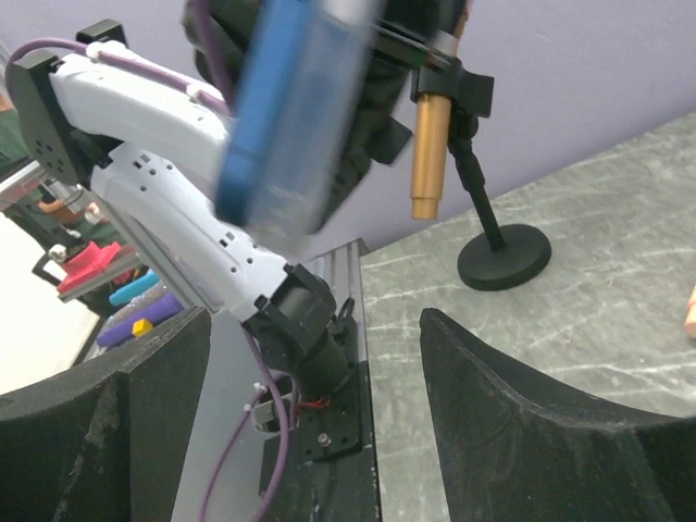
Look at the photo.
How far is the point at (680, 36) away from the point at (89, 246)?
(A) 53.8 in
(B) 25.4 in
(C) 78.3 in
(D) 37.0 in
A
The point at (680, 36) is how far from the camera?
(A) 11.9 in
(B) 5.7 in
(C) 24.9 in
(D) 2.7 in
C
How far is it from the point at (265, 42) over to the point at (376, 125)?
(A) 20.4 in
(B) 12.0 in
(C) 7.0 in
(D) 4.1 in
C
The point at (593, 409) — depth?
(A) 1.4 in
(B) 2.8 in
B
